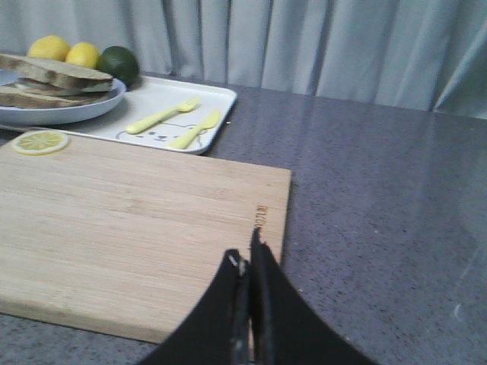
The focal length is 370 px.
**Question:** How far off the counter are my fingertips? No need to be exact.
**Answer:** 14 centimetres

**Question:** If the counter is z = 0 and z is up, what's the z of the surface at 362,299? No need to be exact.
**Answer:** 0 centimetres

